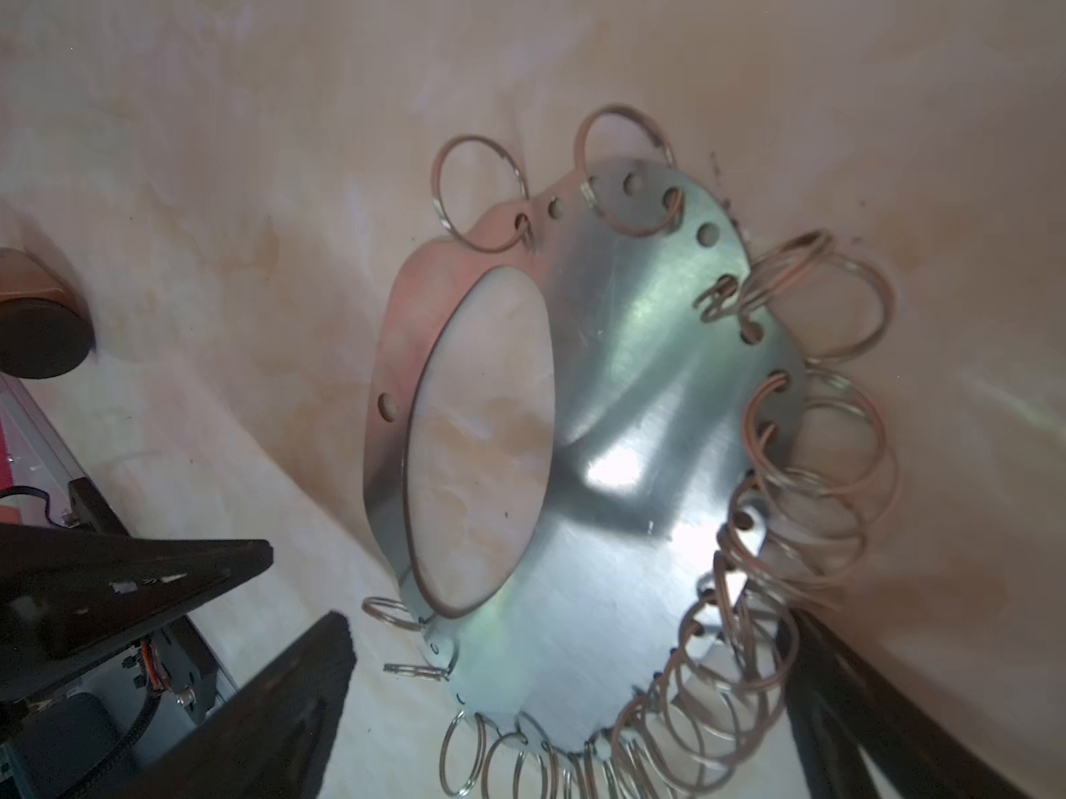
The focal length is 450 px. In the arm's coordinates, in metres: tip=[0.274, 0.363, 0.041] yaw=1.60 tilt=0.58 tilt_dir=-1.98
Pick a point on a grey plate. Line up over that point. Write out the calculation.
Grey plate: pixel (549, 653)
Going straight down, the gripper lands at: (610, 565)
Gap right in the picture ≈ -0.019 m
Gap up in the picture ≈ -0.034 m
Picture right, in the arm's axes = (cos(yaw), sin(yaw)) = (cos(1.60), sin(1.60)) = (-0.029, 1.000)
Picture up, in the arm's axes = (-sin(yaw), cos(yaw)) = (-1.000, -0.029)
Move = gap right × picture right + gap up × picture up = -0.019 × (-0.029, 1.000) + (-0.034) × (-1.000, -0.029) = (0.035, -0.018) m
New position = tip + move = (0.274, 0.363) + (0.035, -0.018) = (0.309, 0.345) m
Length of the move = √(0.035² + (-0.018)²) = 0.039 m
Lined up already (within 0.02 m)? 0.039 ≥ 0.02, so no
